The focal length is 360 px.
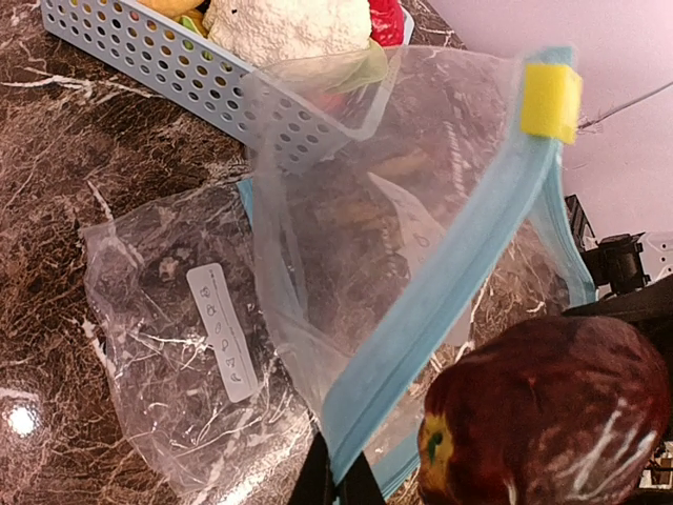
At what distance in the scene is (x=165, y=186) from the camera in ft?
0.76

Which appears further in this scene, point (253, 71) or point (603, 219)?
point (603, 219)

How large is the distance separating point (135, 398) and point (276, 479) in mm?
112

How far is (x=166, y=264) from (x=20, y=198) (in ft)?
0.38

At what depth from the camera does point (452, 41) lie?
0.52 metres

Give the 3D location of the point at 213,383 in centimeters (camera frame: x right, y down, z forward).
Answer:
(-7.4, 8.5, 21.8)

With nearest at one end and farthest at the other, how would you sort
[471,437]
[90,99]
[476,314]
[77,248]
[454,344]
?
1. [471,437]
2. [77,248]
3. [90,99]
4. [454,344]
5. [476,314]

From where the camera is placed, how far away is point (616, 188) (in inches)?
22.24

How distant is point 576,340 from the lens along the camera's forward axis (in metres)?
0.08

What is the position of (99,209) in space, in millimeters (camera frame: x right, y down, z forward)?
(-151, -29, 205)

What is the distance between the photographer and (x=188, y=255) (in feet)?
0.76

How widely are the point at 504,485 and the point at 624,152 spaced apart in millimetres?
739

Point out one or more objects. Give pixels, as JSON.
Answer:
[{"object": "clear zip-top bag", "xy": [346, 242]}, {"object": "yellow slider", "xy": [550, 101]}, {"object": "blue zipper strip", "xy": [452, 285]}]

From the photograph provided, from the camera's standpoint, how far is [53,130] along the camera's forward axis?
195 millimetres

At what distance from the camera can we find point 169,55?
0.655ft

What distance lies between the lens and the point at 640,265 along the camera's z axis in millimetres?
373

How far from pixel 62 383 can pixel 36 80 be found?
0.22 meters

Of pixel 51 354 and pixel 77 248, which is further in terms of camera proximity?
pixel 77 248
